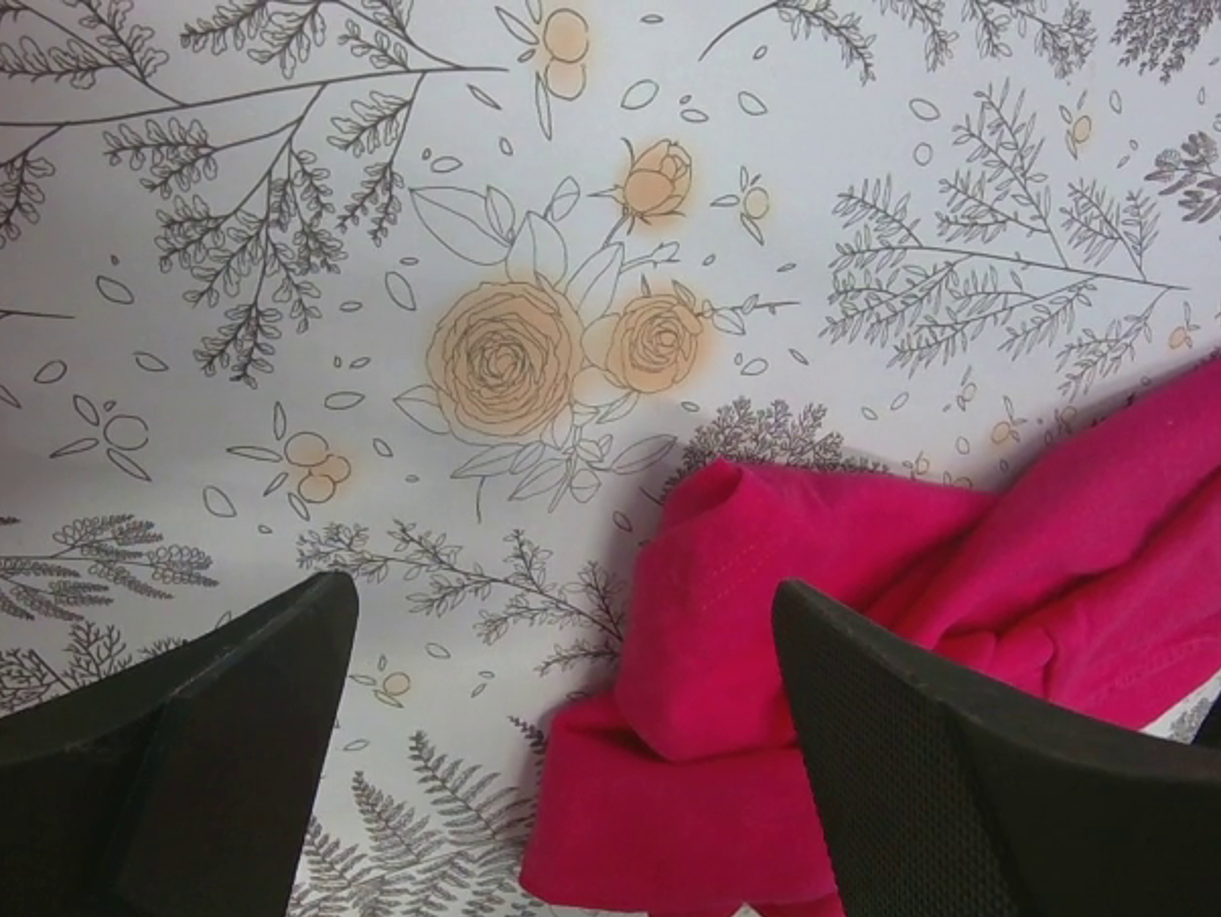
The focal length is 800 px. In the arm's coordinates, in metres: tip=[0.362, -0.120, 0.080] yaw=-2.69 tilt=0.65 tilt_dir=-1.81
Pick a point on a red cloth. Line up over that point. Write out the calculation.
Red cloth: at (1078, 587)
Where the gripper would land: (455, 481)
Offset right in the picture ≈ 0.224 m
Offset up in the picture ≈ -0.068 m
Picture right, in the arm's axes = (cos(yaw), sin(yaw)) = (cos(-2.69), sin(-2.69)) = (-0.900, -0.436)
Picture up, in the arm's axes = (-sin(yaw), cos(yaw)) = (0.436, -0.900)
Move = offset right × picture right + offset up × picture up = 0.224 × (-0.900, -0.436) + (-0.068) × (0.436, -0.900) = (-0.231, -0.036) m
Target = tip + move = (0.362, -0.120) + (-0.231, -0.036) = (0.131, -0.156) m
Length of the move = √((-0.231)² + (-0.036)²) = 0.234 m
Already lined up (within 0.02 m)? 0.234 ≥ 0.02, so no
